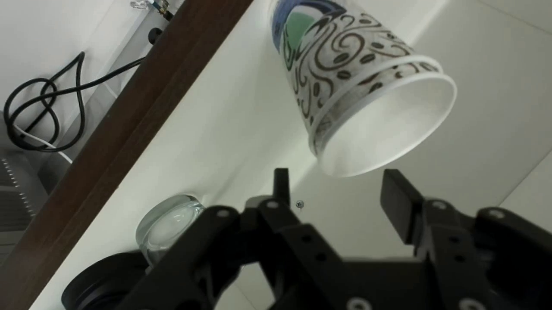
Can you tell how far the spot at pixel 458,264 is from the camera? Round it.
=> 8 cm
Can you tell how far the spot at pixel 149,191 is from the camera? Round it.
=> 27 cm
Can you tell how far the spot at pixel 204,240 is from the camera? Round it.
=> 10 cm
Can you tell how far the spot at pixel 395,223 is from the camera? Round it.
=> 15 cm
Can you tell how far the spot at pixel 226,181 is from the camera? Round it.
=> 36 cm
